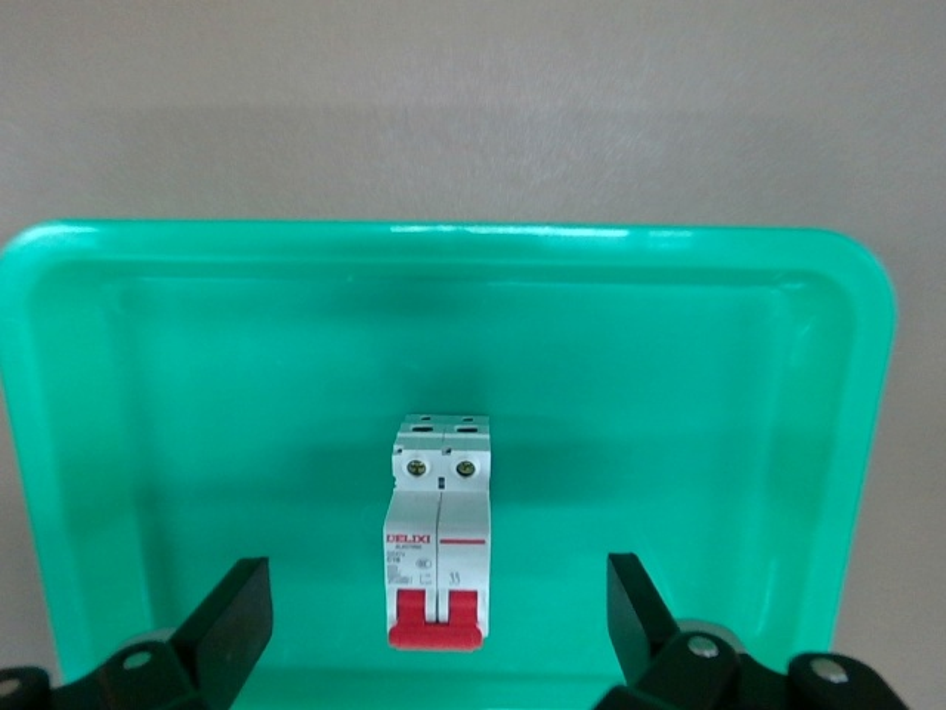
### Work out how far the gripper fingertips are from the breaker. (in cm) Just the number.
3.0

